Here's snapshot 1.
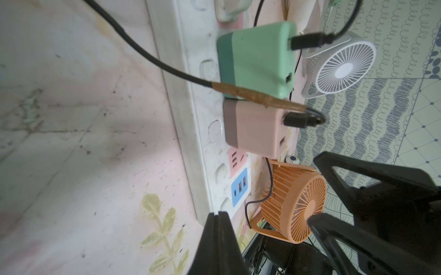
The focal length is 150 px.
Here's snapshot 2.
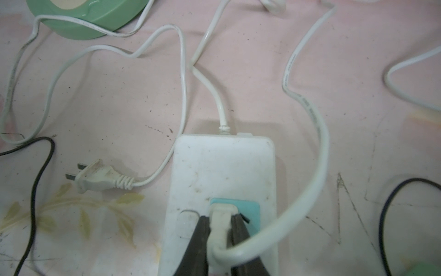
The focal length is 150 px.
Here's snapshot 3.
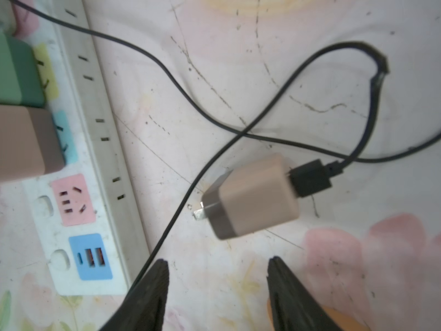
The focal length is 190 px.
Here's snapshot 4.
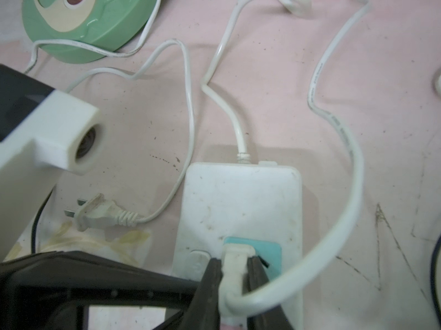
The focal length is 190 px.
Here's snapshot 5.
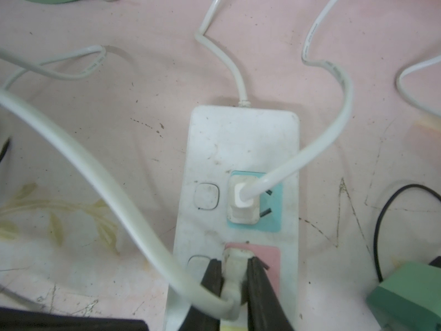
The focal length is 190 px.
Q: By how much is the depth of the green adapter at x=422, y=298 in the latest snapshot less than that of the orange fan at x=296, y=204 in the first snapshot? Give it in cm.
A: 16.2 cm
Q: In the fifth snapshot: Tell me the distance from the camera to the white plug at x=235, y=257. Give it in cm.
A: 9.2 cm
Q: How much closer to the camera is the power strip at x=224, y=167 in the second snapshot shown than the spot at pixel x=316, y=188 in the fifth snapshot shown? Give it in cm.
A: 3.5 cm
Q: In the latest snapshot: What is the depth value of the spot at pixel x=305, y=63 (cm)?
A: 16.4 cm
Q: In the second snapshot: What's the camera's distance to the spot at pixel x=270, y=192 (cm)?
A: 10.3 cm
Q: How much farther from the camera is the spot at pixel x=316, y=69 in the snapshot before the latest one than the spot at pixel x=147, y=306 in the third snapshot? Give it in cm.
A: 8.5 cm
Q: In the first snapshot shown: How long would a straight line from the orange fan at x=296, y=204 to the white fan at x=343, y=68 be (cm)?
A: 32.5 cm
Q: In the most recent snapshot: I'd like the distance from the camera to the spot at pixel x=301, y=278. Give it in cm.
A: 13.4 cm
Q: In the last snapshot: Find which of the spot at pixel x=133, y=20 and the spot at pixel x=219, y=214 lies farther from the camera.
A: the spot at pixel x=133, y=20
